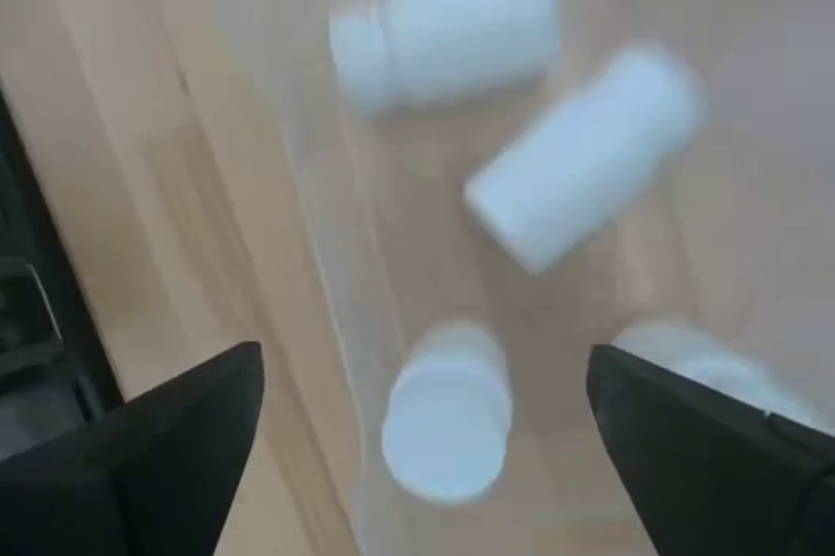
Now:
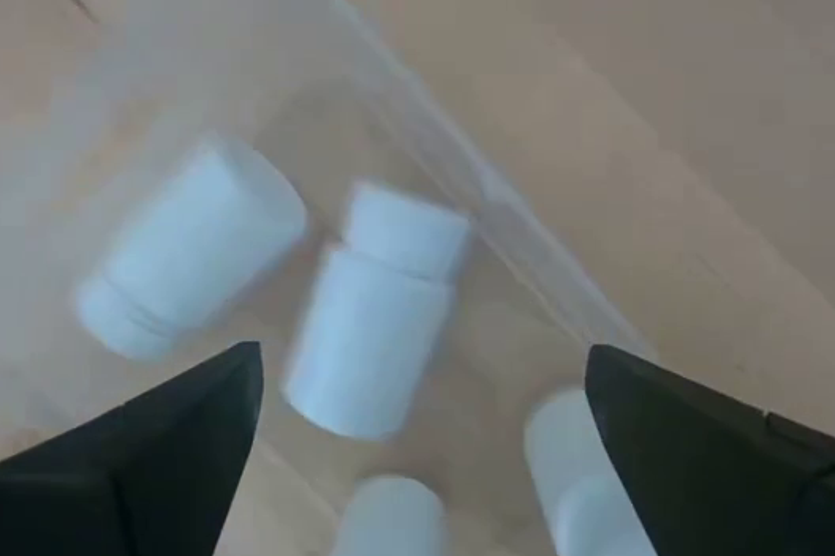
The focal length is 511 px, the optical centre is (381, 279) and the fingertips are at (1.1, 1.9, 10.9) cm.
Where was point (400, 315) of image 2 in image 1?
[605, 174]
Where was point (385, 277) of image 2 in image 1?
[612, 136]
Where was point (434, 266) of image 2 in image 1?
[652, 149]
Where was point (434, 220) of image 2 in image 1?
[672, 110]
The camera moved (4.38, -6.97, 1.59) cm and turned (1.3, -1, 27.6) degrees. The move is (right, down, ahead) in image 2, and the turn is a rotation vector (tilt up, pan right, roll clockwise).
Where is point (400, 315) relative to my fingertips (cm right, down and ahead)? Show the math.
Match in image 1: (605, 174)
Lens distortion: small
With the camera's turn undone = (605, 174) rotated by (-1.3, 1, -27.6) degrees = (542, 91)
Shift in y = 91 - 315 = -224 px
Pixels from centre = 91 - 279 = -188 px
Depth = (focal length * move down - pixels from centre * move ahead) / shift = (511 * (-6.97) - (-188) * 1.59) / (-224) = (-3561.67 - (-298.92)) / (-224) = -3262.75 / (-224) = 14.6 cm
Right of the camera = (x - centre x) * depth / focal length = (400 - 381) * 14.6 / 511 = 0.5 cm
Down from the camera = (y - centre y) * depth / focal length = (315 - 279) * 14.6 / 511 = 1.0 cm
From the fingertips = (right, down, depth) - fingertips = (0.5, 1.0, 14.6) - (1.1, 1.9, 10.9) = (-0.6, -0.9, 3.7) cm
Is that point where the fingertips would close? no
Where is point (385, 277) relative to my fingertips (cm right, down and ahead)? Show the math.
Match in image 1: (612, 136)
Lens distortion: small
With the camera's turn undone = (612, 136) rotated by (-1.3, 1, -27.6) degrees = (531, 55)
Shift in y = 55 - 277 = -222 px
Pixels from centre = 55 - 279 = -224 px
Depth = (focal length * move down - pixels from centre * move ahead) / shift = (511 * (-6.97) - (-224) * 1.59) / (-222) = (-3561.67 - (-356.16)) / (-222) = -3205.51 / (-222) = 14.4 cm
Right of the camera = (x - centre x) * depth / focal length = (385 - 381) * 14.4 / 511 = 0.1 cm
Down from the camera = (y - centre y) * depth / focal length = (277 - 279) * 14.4 / 511 = -0.1 cm
From the fingertips = (right, down, depth) - fingertips = (0.1, -0.1, 14.4) - (1.1, 1.9, 10.9) = (-1.0, -2.0, 3.5) cm
Is that point where the fingertips would close? no
